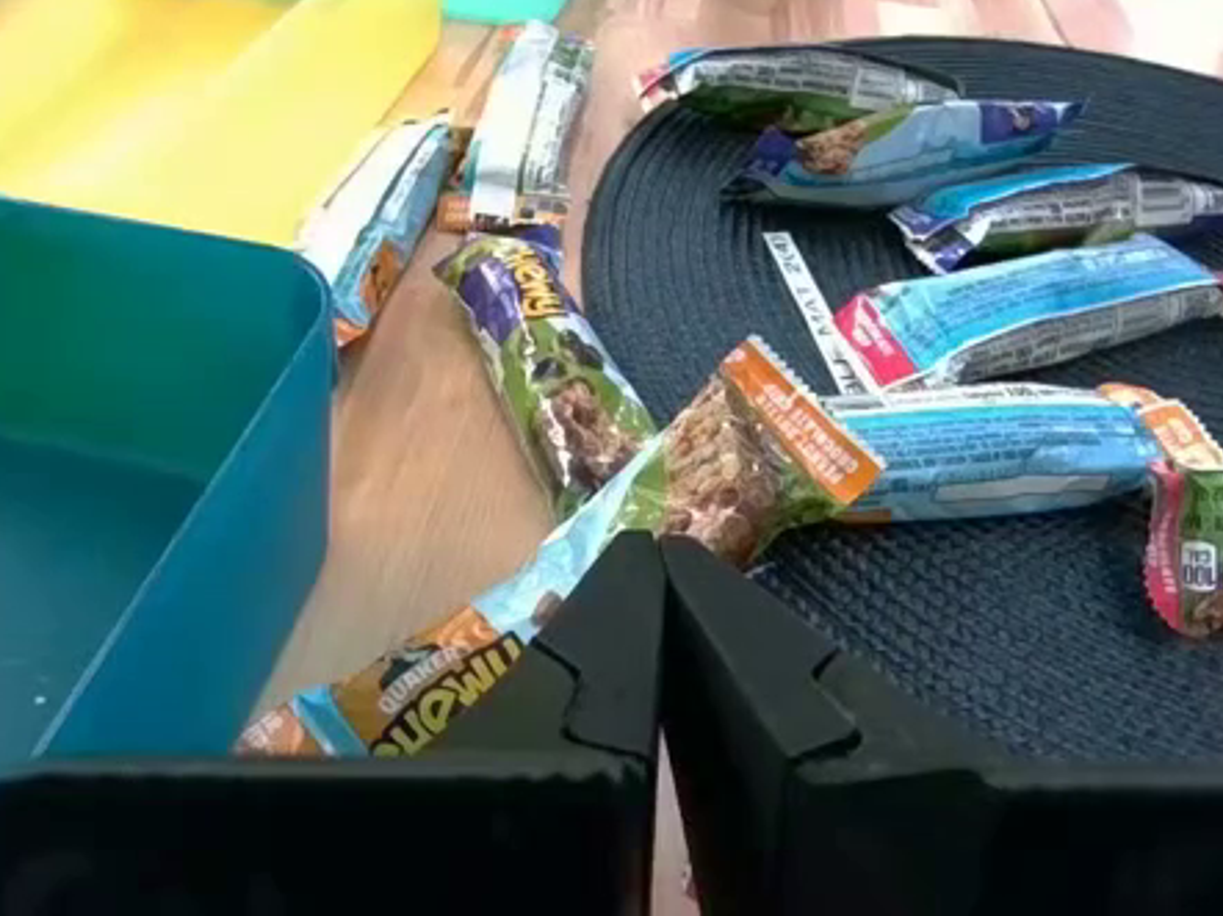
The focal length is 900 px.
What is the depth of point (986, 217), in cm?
28.9
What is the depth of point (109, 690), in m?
0.117
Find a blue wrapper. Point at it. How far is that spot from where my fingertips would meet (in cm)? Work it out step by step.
Where the fingertips would meet: at (669, 581), depth ≈ 11.0 cm
Blue wrapper: at (908, 150), depth ≈ 30.3 cm
Ahead = object depth - fingertip depth = 30.3 - 11.0 = 19.3 cm
Right of the fingertips ≈ 9.9 cm
Down from the fingertips ≈ -11.2 cm
Straight-line distance = √(ahead² + right² + down²) = √(19.3² + 9.9² + (-11.2)²) = 24.4 cm
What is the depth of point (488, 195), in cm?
29.6
